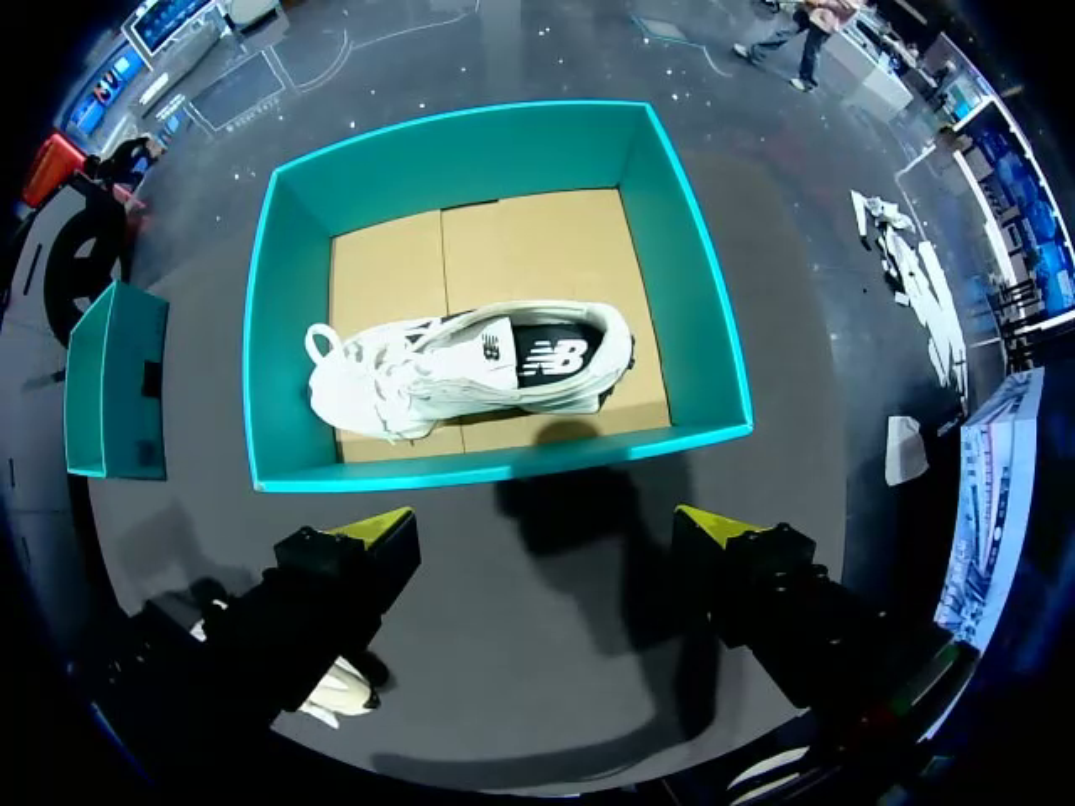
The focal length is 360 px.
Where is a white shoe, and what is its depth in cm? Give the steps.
Position in the image: (471, 363)
Edge pixels: (465, 313), (477, 415)
Size in the image = √((477 - 465)² + (415 - 313)²) = 103 px
Actual size ≈ 7.5 cm
Distance = focal length · actual size / size in the image = 360 · 7.5 / 103 = 26.2 cm
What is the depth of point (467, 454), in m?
0.319
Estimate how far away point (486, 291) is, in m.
0.356
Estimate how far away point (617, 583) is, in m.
0.331
